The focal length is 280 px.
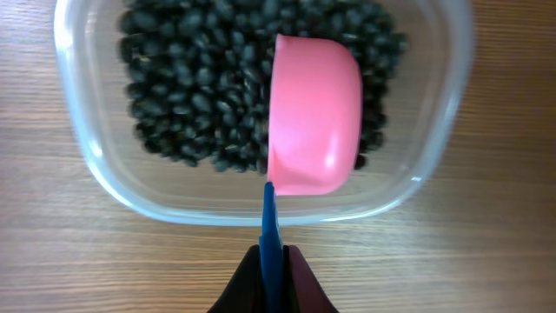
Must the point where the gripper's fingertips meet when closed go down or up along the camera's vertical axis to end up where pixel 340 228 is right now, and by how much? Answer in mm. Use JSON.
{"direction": "down", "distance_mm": 28}

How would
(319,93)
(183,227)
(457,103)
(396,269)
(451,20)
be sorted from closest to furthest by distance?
1. (319,93)
2. (451,20)
3. (457,103)
4. (183,227)
5. (396,269)

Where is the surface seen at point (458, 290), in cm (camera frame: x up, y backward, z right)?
(-14.4, -29.8, 19.6)

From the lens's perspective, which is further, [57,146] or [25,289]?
[25,289]

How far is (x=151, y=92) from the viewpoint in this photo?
13.4 cm

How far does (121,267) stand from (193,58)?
202 millimetres

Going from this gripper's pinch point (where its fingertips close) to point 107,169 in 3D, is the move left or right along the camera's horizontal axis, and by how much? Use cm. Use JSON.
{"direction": "left", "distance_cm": 7.2}

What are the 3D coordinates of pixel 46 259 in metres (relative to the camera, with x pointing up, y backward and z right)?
(-0.085, -0.229, -0.187)

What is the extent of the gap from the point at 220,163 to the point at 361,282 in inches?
8.15

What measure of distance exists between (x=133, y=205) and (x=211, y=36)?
84 mm

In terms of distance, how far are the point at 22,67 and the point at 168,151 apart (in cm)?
10.9

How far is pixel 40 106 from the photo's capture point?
0.177 meters

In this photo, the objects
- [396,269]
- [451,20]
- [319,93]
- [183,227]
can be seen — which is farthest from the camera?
[396,269]

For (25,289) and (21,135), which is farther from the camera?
(25,289)

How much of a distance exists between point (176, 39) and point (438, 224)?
0.843 ft

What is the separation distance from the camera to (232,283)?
0.068 meters

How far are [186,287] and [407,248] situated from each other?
8.19 inches

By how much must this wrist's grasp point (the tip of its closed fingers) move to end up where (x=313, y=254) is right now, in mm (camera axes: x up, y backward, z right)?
(-54, -159, 35)

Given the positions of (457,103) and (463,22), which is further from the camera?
(457,103)

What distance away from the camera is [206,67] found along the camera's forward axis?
131mm

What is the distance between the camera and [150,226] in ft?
0.735

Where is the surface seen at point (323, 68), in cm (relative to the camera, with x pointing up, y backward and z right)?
(3.7, -12.0, 2.1)

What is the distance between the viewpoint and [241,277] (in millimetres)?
69

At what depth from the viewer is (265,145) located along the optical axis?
14.6 centimetres

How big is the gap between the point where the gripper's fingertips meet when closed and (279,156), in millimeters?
43

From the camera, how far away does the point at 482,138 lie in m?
0.218

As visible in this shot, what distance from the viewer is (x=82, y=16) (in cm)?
9.9
